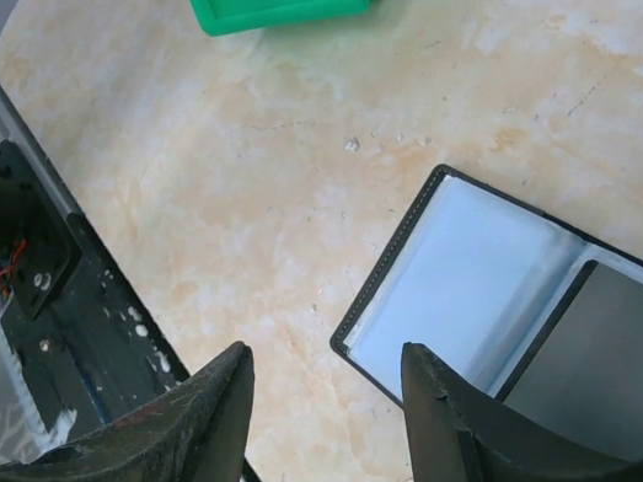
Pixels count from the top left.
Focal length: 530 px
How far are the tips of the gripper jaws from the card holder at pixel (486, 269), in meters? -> 0.098
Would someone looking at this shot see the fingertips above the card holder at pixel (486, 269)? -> no
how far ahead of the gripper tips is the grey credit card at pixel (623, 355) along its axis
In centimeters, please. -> 2.0
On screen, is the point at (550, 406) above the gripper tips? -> no
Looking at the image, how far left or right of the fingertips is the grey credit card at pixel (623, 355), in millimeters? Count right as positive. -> 104
